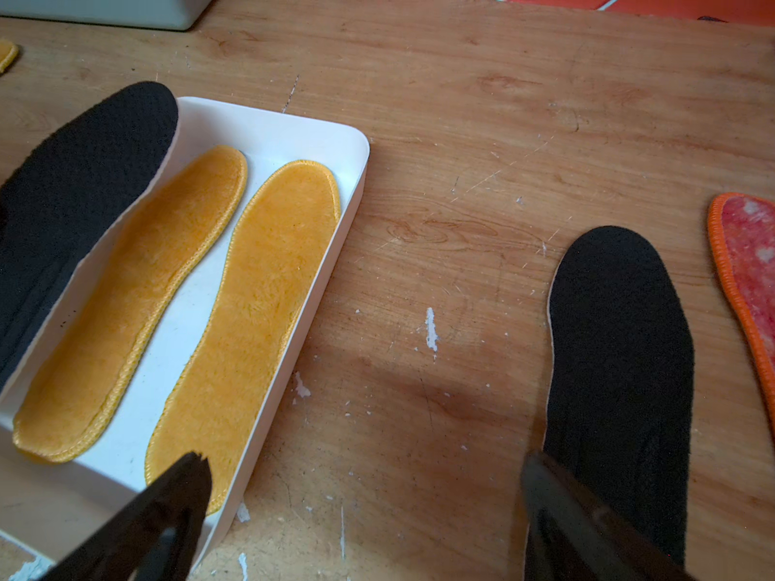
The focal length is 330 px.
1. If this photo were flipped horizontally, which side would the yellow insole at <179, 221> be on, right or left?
right
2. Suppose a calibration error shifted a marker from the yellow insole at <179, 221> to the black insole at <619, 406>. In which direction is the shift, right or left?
right
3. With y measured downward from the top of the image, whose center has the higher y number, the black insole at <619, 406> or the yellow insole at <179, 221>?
the black insole
